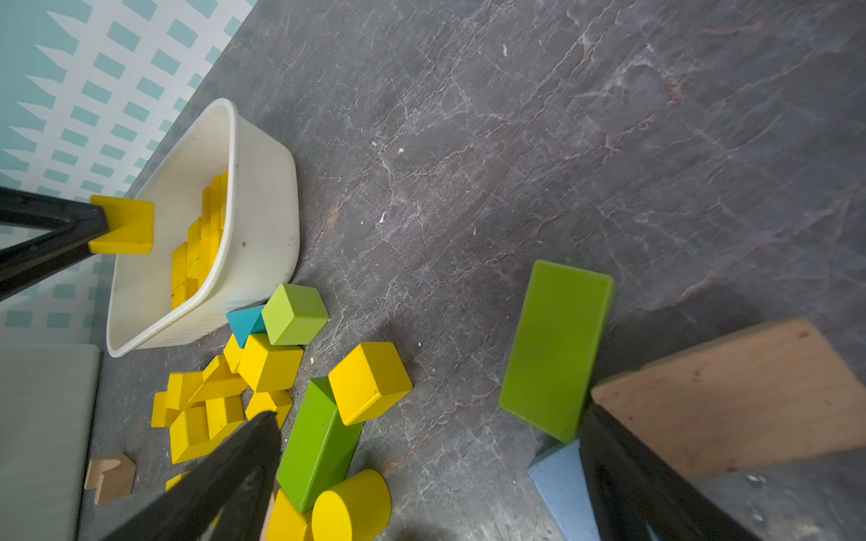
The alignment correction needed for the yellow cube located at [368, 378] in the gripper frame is 3 cm left and 3 cm down.
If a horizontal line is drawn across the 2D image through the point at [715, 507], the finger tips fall above it.
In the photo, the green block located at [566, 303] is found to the right of the gripper.
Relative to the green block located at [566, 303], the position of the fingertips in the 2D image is lower.
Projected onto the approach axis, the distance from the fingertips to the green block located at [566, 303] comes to 3 cm.
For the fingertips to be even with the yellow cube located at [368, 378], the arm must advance 5 cm.
